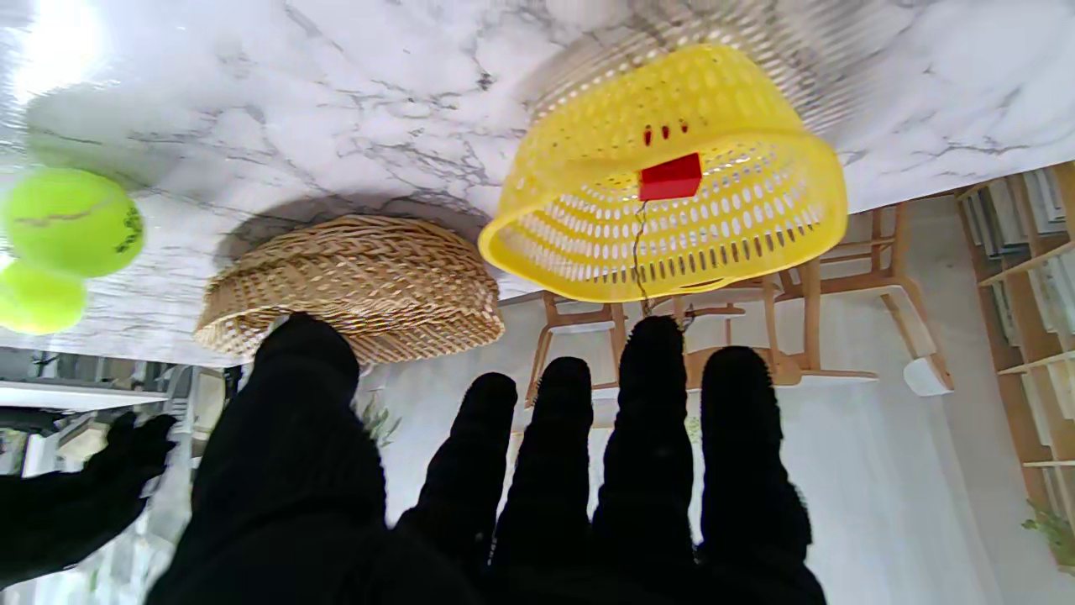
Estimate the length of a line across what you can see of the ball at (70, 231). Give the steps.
Actual size ≈ 5.9 cm
Opposite edges: (61, 272), (84, 172)
Apparent size = √((84 - 61)² + (272 - 172)²) = 103 px
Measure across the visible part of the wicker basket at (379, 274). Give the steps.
Actual size ≈ 23.3 cm
Opposite edges: (209, 283), (497, 293)
Apparent size = √((497 - 209)² + (293 - 283)²) = 288 px
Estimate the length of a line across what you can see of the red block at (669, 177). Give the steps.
Actual size ≈ 3.3 cm
Opposite edges: (639, 180), (701, 174)
Apparent size = √((701 - 639)² + (180 - 174)²) = 62 px
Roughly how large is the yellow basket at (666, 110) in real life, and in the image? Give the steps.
Actual size ≈ 12.9 cm
Opposite edges: (489, 223), (814, 137)
Apparent size = √((814 - 489)² + (223 - 137)²) = 336 px
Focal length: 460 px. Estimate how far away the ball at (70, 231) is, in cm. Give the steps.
Depth = focal length × actual size / apparent size = 460 × 5.9 / 103 = 26.3 cm
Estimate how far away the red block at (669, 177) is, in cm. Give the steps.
Depth = focal length × actual size / apparent size = 460 × 3.3 / 62 = 24.5 cm
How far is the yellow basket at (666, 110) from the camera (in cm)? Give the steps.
Depth = focal length × actual size / apparent size = 460 × 12.9 / 336 = 17.7 cm
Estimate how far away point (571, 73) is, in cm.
21.3
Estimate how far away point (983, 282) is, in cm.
59.3
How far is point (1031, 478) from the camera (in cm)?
52.2
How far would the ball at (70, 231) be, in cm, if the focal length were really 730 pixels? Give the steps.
Depth = focal length × actual size / apparent size = 730 × 5.9 / 103 = 41.8 cm
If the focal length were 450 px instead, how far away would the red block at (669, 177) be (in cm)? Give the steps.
Depth = focal length × actual size / apparent size = 450 × 3.3 / 62 = 24.0 cm
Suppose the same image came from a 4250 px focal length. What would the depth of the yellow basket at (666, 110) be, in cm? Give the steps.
Depth = focal length × actual size / apparent size = 4250 × 12.9 / 336 = 163.2 cm
